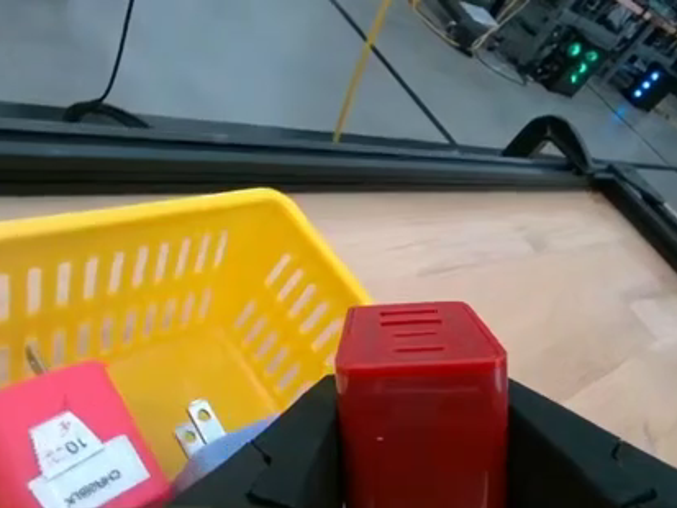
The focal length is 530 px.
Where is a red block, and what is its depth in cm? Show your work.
Position in the image: (420, 402)
Edge pixels: (343, 445), (507, 445)
Apparent size = 507 − 343 = 164 px
True size ≈ 2.6 cm
Depth = focal length × true size ÷ apparent size = 530 × 2.6 ÷ 164 = 8.4 cm
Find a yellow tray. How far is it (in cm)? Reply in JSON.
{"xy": [33, 269], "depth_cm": 13.3}
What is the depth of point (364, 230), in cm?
29.1
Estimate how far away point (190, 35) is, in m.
2.008
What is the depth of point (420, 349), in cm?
8.8
